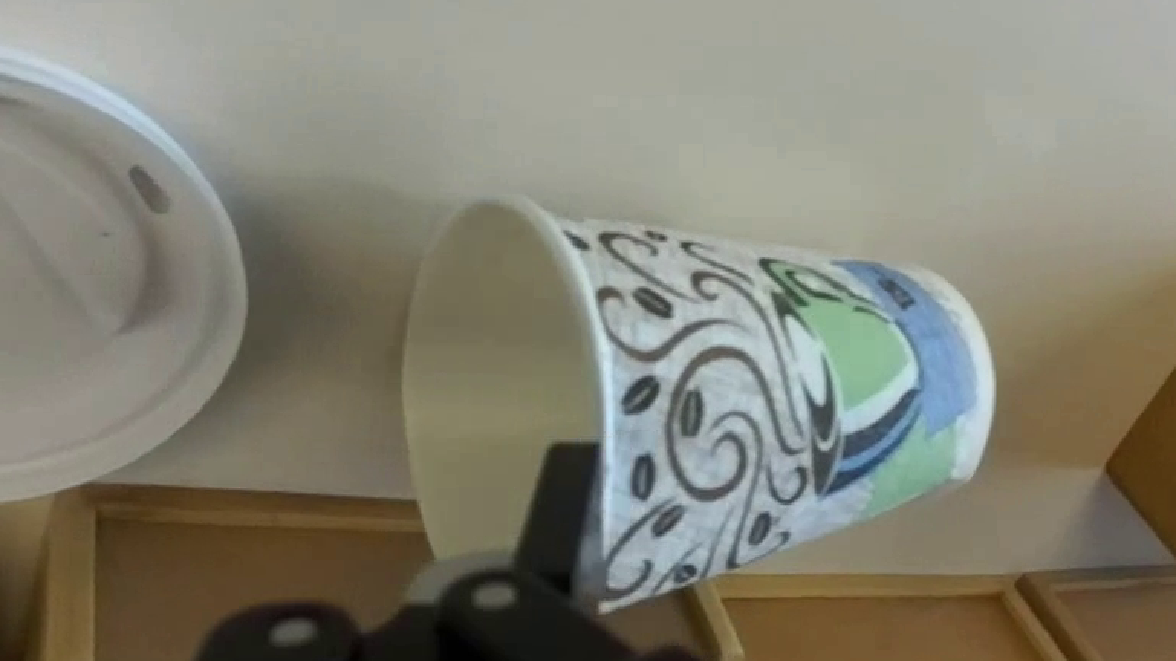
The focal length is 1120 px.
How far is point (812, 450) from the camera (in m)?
0.220
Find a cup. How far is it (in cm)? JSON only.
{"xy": [773, 389], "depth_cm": 21.1}
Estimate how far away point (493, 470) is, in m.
0.268
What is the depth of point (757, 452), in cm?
21.0
